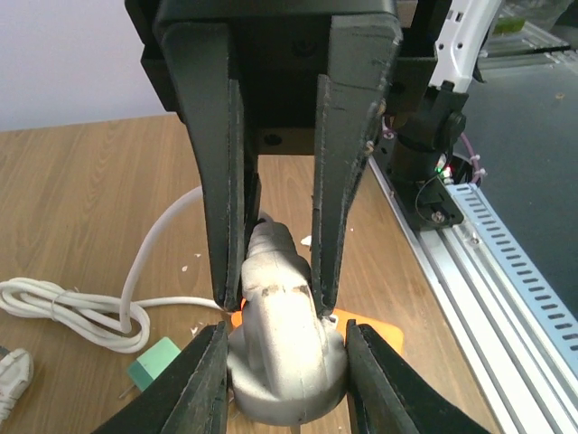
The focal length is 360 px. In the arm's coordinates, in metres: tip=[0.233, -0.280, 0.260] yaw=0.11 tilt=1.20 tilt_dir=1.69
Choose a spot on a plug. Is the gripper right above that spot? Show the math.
Plug: at (284, 353)
Where the gripper would land: (290, 348)
Offset right in the image ≈ -0.001 m
Offset up in the image ≈ -0.007 m
Image right, in the arm's axes = (cos(yaw), sin(yaw)) = (cos(0.11), sin(0.11)) = (0.994, 0.110)
Image up, in the arm's axes = (-sin(yaw), cos(yaw)) = (-0.110, 0.994)
Move = offset right * image right + offset up * image up = -0.001 * (0.994, 0.110) + (-0.007) * (-0.110, 0.994) = (0.000, -0.007) m
Goal = tip + move = (0.233, -0.280) + (0.000, -0.007) = (0.233, -0.287) m
Distance to move = sqrt(0.000^2 + (-0.007)^2) = 0.007 m
Lined up (within 0.02 m)? 0.007 < 0.02, so yes
